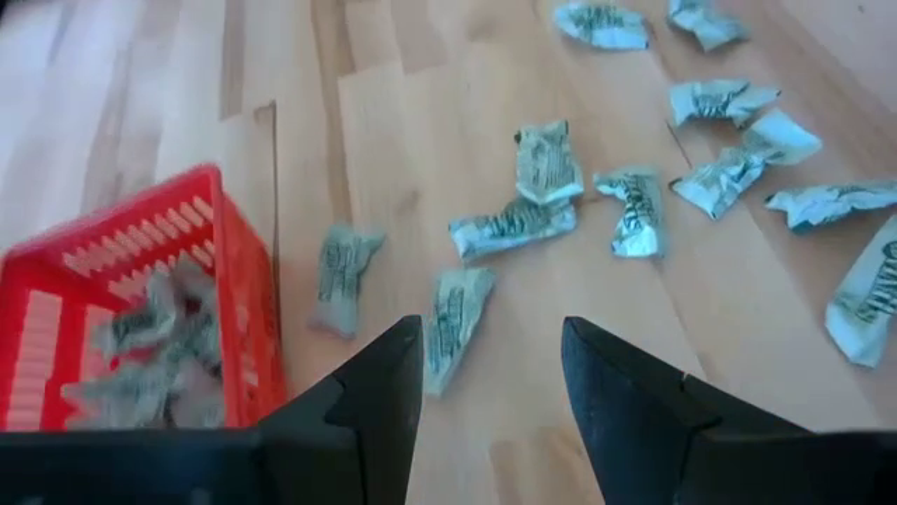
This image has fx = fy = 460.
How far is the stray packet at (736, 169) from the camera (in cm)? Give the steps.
True size ≈ 5.5 cm
Edge pixels: (690, 201), (799, 127)
Apparent size = √((799 - 690)² + (201 - 127)²) = 132 px
Distance from the camera = focal length × true size / apparent size = 460 × 5.5 / 132 = 19.2 cm
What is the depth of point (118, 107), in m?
0.334
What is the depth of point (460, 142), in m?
0.248
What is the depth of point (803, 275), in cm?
18.0
